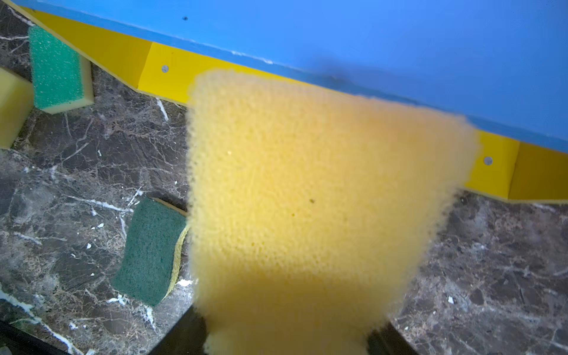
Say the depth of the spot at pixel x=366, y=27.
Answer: 122 mm
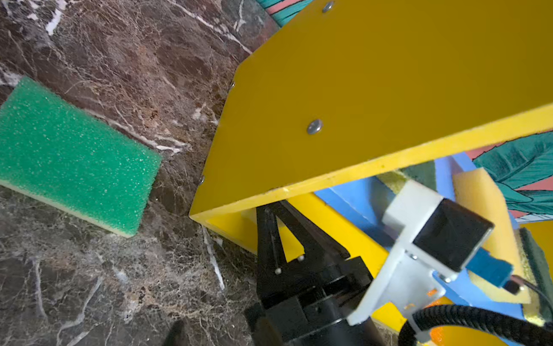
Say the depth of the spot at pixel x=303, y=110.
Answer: 212 mm
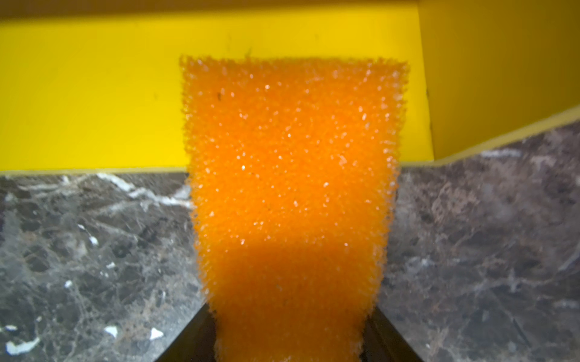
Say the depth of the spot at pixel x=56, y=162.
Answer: 132 mm
